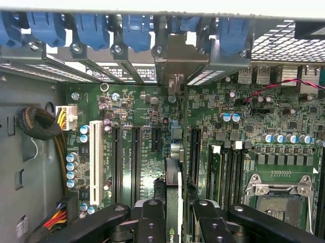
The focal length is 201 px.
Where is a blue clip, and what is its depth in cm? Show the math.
Location: (91, 30)
Edge pixels: (78, 33), (106, 27)
Apparent size = √((106 − 78)² + (33 − 27)²) = 29 px
Actual size ≈ 1.2 cm
Distance = focal length × actual size / apparent size = 201 × 1.2 / 29 = 8.3 cm
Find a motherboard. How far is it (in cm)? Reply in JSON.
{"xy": [254, 116], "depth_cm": 20.9}
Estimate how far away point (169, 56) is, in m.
0.099
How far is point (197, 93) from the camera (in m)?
0.207
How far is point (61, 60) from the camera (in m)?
0.111
